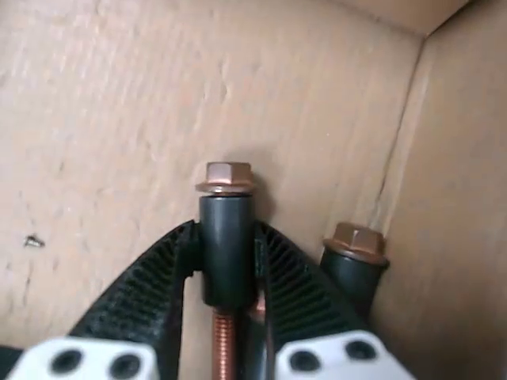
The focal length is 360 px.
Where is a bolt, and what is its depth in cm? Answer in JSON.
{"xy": [356, 241], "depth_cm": 11.4}
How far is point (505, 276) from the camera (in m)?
0.081
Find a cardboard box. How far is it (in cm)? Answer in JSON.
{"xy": [363, 122], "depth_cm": 12.7}
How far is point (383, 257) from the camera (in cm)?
11.6
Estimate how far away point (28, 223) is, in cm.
12.7
